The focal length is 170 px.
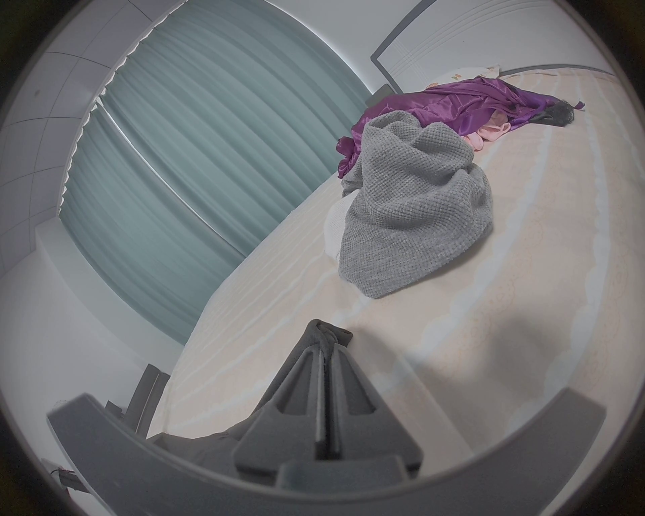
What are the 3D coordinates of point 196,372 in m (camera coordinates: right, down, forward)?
(-0.338, 0.306, 0.349)

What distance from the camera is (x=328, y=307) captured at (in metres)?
0.19

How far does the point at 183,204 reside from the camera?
1.15m

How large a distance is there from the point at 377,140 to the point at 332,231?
13.7 centimetres

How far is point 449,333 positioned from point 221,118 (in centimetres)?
157.3

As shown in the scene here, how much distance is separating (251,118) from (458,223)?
1445mm

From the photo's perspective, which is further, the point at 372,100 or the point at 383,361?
the point at 372,100

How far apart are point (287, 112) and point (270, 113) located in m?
0.12

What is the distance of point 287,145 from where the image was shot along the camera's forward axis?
1.12 m

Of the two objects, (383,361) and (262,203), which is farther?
(262,203)

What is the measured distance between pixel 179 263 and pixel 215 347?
1441mm

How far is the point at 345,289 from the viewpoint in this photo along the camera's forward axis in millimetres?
193

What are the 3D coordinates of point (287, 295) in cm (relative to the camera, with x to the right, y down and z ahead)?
(-5.8, 6.3, 28.7)

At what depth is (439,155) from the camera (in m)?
0.12

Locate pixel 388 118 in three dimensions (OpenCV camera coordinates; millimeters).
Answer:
(72, -152, 150)

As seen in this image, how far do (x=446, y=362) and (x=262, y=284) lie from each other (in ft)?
1.39

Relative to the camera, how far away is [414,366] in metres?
0.09

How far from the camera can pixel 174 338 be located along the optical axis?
1664 millimetres

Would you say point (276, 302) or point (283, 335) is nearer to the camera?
point (283, 335)

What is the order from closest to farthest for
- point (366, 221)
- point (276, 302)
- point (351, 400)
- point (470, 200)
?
1. point (351, 400)
2. point (470, 200)
3. point (366, 221)
4. point (276, 302)

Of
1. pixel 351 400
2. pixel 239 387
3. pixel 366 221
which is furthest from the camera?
pixel 239 387

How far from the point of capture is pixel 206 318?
2.491 ft

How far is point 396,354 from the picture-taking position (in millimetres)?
107
